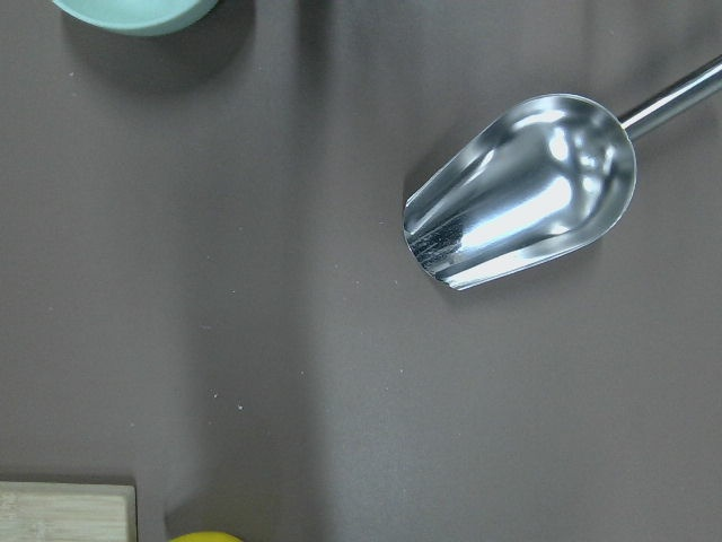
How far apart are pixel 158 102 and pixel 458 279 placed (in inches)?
9.49

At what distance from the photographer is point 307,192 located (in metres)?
0.364

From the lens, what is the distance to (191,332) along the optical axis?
1.214 ft

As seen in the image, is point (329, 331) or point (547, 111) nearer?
point (547, 111)

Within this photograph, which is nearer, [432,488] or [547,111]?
[547,111]

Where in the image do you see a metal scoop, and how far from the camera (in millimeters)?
[521,190], 337 millimeters

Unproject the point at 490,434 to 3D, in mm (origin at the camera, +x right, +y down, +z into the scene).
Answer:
(90, 117, 369)

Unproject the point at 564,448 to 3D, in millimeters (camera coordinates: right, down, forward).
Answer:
(143, 127, 369)

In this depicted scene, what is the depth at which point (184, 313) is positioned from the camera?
37.0 centimetres

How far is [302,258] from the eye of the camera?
0.366m

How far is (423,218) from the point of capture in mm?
351

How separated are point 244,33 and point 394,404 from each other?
0.915 ft

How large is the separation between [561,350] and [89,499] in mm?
345

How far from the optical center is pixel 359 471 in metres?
0.372

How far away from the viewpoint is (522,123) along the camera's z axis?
330 mm

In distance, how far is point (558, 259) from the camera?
0.362 metres

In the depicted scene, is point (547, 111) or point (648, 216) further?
point (648, 216)

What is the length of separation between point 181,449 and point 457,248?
0.242m
